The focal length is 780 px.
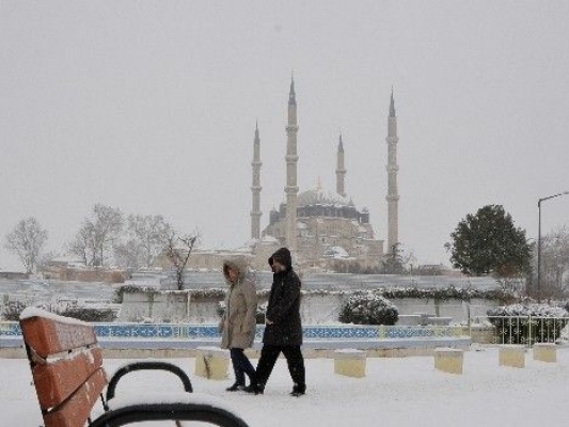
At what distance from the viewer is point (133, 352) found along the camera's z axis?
11900mm

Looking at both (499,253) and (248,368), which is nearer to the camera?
(248,368)

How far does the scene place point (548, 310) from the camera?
17.6m

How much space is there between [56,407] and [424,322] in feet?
58.6

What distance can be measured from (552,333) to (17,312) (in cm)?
1201

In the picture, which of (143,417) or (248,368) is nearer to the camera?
(143,417)

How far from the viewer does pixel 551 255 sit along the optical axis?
2815 inches

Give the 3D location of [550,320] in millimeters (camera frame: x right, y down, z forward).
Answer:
(5869, 2369, 17285)

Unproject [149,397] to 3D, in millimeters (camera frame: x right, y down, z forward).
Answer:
(-324, 444, 1895)

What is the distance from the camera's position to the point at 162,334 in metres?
13.1

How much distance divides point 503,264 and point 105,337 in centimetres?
3525

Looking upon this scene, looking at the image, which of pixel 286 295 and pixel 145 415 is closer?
pixel 145 415

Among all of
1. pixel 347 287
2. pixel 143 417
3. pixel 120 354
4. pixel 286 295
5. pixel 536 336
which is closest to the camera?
pixel 143 417

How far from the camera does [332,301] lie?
25255mm

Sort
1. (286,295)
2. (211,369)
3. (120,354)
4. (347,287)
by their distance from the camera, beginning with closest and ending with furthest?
(286,295) < (211,369) < (120,354) < (347,287)

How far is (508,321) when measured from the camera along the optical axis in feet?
57.3

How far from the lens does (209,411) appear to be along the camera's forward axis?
1864 millimetres

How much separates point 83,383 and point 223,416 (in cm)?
102

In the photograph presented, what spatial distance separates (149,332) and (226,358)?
4616 millimetres

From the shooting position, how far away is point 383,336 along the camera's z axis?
45.5ft

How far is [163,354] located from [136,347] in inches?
17.2

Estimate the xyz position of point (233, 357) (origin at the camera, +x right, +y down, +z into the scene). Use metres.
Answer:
(-0.50, 1.40, 7.63)

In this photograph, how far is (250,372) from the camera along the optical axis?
746 centimetres
